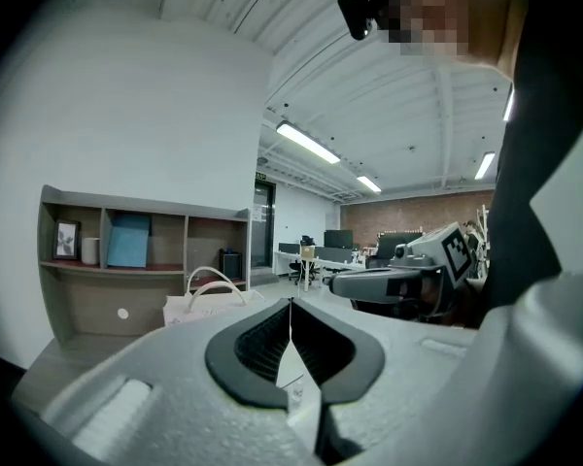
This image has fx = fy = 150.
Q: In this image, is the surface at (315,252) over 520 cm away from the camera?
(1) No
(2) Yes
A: 1
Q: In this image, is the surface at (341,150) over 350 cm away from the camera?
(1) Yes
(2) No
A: 2
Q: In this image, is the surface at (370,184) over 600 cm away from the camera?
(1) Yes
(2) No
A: 2
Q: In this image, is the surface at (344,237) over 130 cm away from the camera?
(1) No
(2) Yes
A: 2
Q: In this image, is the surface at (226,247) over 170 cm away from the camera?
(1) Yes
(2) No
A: 2
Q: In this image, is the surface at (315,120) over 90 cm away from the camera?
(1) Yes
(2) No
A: 1
